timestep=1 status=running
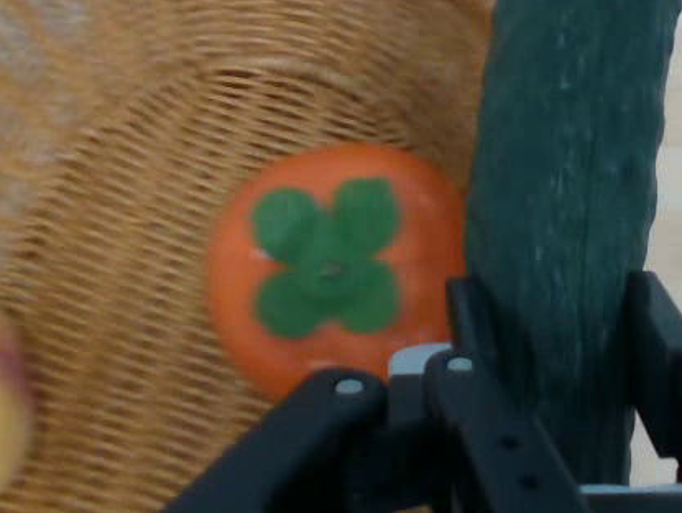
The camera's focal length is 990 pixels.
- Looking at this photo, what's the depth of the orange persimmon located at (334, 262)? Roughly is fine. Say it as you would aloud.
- twenty-eight centimetres
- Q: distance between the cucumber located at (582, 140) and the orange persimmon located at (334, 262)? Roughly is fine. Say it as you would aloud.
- twelve centimetres
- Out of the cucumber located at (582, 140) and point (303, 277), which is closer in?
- the cucumber located at (582, 140)
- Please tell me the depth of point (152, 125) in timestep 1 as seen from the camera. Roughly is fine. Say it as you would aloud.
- thirty-eight centimetres
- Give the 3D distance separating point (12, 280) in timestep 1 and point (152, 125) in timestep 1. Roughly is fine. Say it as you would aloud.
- eight centimetres
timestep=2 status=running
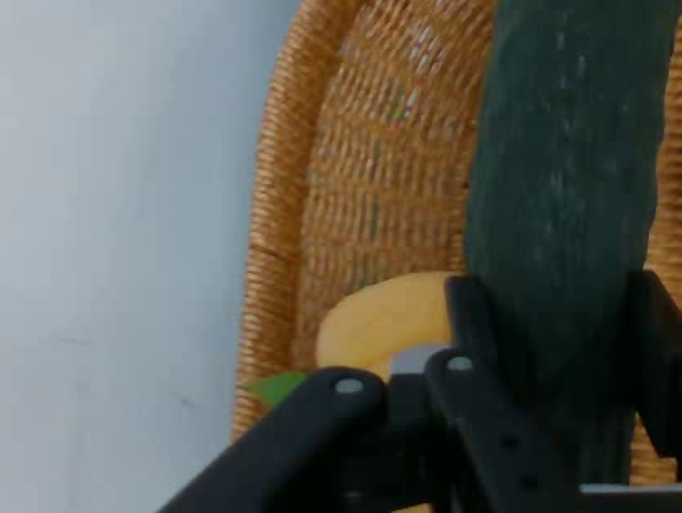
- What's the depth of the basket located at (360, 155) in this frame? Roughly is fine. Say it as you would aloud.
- thirty-five centimetres
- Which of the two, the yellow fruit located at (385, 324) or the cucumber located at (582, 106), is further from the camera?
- the yellow fruit
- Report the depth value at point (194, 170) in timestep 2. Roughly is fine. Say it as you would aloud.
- fifty centimetres
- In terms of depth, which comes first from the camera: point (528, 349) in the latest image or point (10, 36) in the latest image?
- point (528, 349) in the latest image
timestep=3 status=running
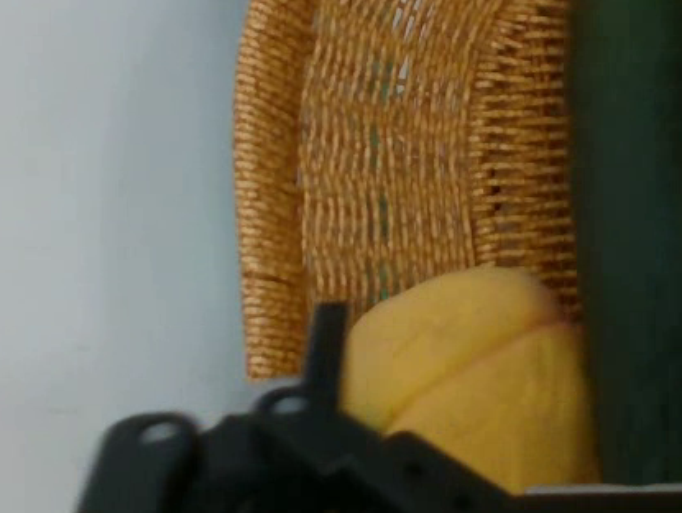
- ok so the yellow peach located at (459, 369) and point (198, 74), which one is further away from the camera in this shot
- point (198, 74)
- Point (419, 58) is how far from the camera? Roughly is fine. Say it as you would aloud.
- thirty centimetres
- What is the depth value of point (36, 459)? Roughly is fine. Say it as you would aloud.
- thirty-eight centimetres
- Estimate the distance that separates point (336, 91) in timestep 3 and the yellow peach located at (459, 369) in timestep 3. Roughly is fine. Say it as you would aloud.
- ten centimetres
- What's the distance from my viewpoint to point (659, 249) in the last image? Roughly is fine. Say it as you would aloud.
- twenty-one centimetres
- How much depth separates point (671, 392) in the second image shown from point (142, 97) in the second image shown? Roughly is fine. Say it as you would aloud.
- thirty-two centimetres
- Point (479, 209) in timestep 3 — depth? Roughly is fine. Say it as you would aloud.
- thirty centimetres
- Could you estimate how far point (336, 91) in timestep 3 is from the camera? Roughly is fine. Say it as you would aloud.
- twenty-nine centimetres
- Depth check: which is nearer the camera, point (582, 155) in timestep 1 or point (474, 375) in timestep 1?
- point (474, 375) in timestep 1
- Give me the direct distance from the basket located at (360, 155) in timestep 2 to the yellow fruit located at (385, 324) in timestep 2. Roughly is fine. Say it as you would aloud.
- eight centimetres
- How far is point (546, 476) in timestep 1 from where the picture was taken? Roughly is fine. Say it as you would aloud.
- eleven centimetres
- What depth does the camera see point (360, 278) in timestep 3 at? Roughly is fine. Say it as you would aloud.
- twenty-nine centimetres
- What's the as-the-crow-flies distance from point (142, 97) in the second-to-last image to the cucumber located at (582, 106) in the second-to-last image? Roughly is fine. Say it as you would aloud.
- thirty-three centimetres
